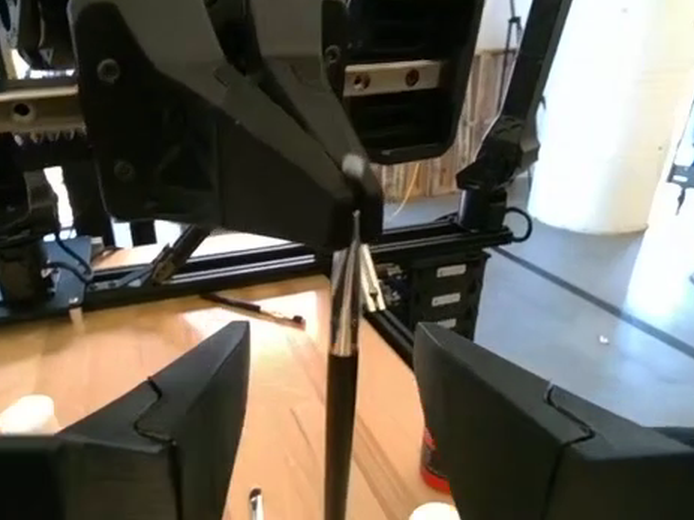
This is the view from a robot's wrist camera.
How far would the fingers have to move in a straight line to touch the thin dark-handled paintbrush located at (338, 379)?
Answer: The gap is 0.5 in.
